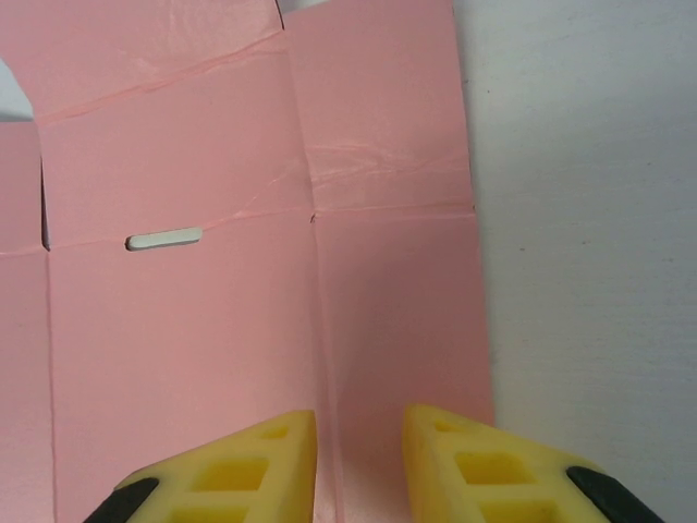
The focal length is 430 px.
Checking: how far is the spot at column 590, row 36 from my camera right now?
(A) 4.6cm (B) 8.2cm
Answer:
(B) 8.2cm
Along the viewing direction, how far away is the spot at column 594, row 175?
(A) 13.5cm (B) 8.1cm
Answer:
(B) 8.1cm
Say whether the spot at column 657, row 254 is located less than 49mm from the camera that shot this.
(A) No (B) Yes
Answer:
(A) No
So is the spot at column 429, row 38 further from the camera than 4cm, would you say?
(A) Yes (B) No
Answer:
(A) Yes
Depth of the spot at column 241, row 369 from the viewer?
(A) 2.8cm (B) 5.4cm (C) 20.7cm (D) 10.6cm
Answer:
(D) 10.6cm
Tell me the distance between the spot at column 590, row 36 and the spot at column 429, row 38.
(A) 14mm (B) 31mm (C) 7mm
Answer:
(B) 31mm
